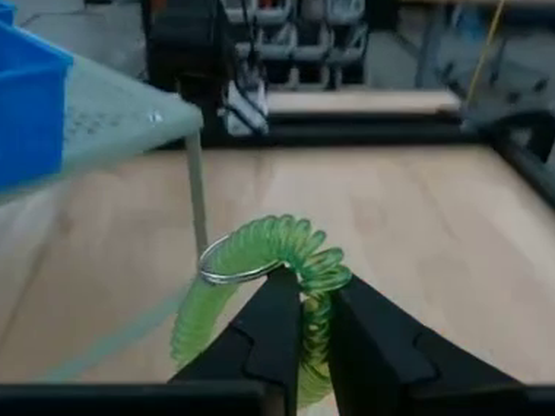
Seen from the camera, the spot at (370,212) lies at a depth of 18.8 inches.
Comparing how far the spot at (465,244) and the spot at (100,334) are from the camera, the farther is the spot at (465,244).
The camera is separated from the spot at (472,313) by 14.5 inches.
Of the two, the spot at (227,219) and the spot at (403,158), the farther is the spot at (403,158).
The depth at the spot at (498,332) is 13.9 inches.
The spot at (100,334) and the spot at (498,332) sit about 11.5 inches from each other.
